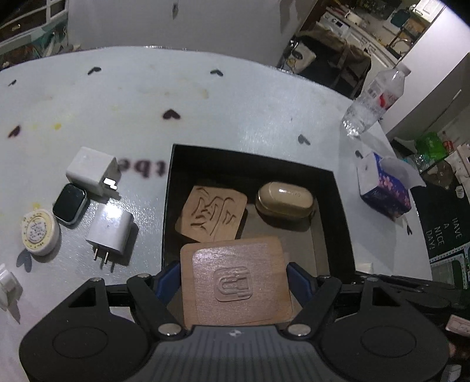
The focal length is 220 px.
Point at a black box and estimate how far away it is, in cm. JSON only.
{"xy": [338, 206], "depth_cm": 24.1}
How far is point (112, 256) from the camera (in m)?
0.203
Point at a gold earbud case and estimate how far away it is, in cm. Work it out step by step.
Position in the image: (285, 200)
Opposite edges: (281, 219), (288, 184)
Span in pixels = √((288 - 281)² + (219 - 184)²) = 36 px
Physical span ≈ 4.3 cm
Distance = focal length · physical span / span in pixels = 220 · 4.3 / 36 = 26.3 cm
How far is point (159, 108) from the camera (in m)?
0.298
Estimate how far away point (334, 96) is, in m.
0.496
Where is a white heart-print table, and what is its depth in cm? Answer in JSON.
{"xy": [147, 97], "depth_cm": 30.0}
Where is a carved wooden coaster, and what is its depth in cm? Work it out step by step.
Position in the image: (211, 213)
Opposite edges: (184, 204), (239, 224)
Span in pixels = √((239 - 184)² + (224 - 204)²) = 59 px
Physical span ≈ 6.3 cm
Distance = focal length · physical span / span in pixels = 220 · 6.3 / 59 = 23.5 cm
